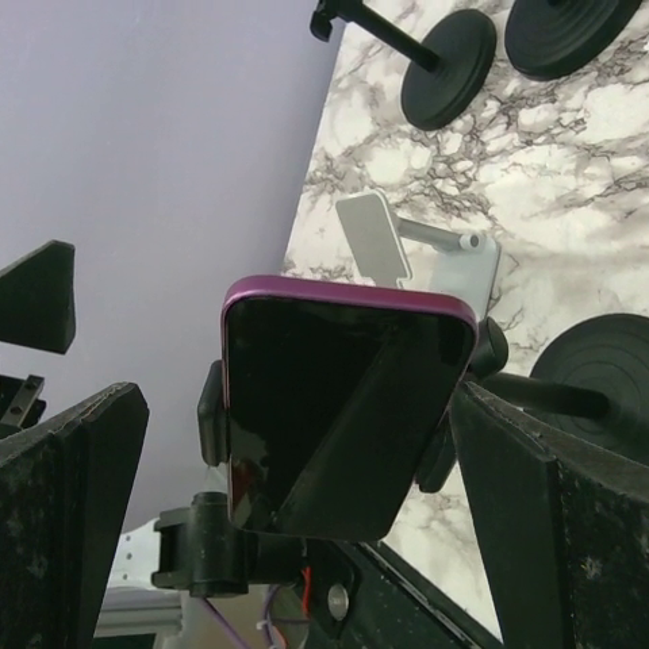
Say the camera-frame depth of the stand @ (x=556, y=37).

I'd say 38.5cm.

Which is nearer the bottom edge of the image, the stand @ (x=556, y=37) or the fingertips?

The fingertips are closer to the bottom edge than the stand @ (x=556, y=37).

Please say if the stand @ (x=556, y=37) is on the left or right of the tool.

Right for the stand @ (x=556, y=37).

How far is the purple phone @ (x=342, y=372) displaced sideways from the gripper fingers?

Maybe 1.4cm right.

